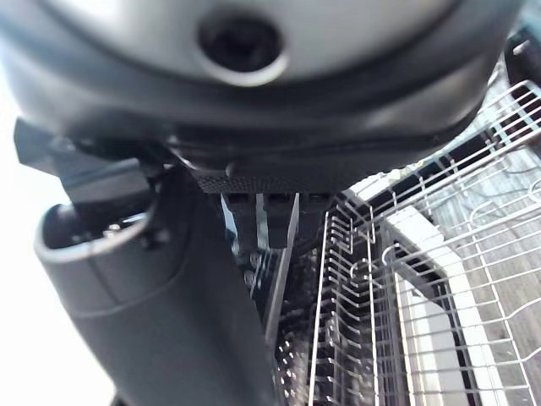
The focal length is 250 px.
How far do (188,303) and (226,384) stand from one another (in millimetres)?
27

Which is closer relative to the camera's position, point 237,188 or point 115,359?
point 115,359

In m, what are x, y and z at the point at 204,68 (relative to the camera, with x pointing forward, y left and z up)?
(0.040, 0.010, 0.023)

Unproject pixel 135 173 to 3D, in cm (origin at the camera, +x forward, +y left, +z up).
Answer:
(5.0, 2.6, 0.8)

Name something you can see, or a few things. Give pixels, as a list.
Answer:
- wire dishwasher rack (439, 279)

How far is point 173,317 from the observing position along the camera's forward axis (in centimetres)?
5.5

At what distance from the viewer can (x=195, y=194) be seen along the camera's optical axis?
60 millimetres

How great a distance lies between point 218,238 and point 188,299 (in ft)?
0.05

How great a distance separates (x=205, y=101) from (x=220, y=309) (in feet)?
0.15

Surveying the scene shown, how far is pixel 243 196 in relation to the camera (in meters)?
0.12

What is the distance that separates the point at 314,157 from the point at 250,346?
54 millimetres

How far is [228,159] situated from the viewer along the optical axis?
0.06m

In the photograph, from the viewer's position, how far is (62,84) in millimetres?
40

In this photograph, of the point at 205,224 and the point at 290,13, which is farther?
the point at 205,224

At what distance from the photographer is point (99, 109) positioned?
1.71 inches

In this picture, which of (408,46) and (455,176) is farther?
(455,176)

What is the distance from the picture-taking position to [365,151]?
0.06 metres

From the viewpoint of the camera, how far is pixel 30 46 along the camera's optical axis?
3.6 cm
